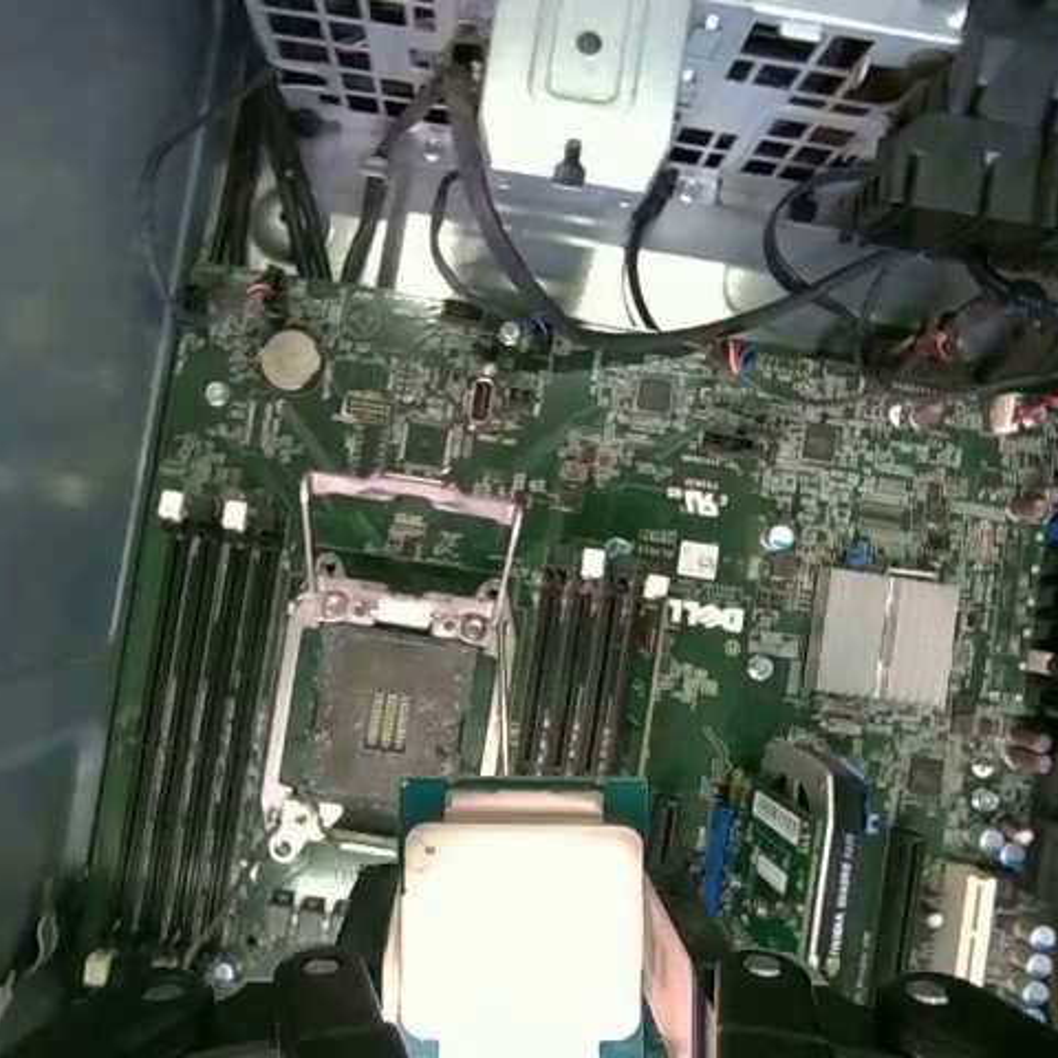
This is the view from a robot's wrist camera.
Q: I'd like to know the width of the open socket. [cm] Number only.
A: 7.6
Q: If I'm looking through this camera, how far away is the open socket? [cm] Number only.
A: 29.0
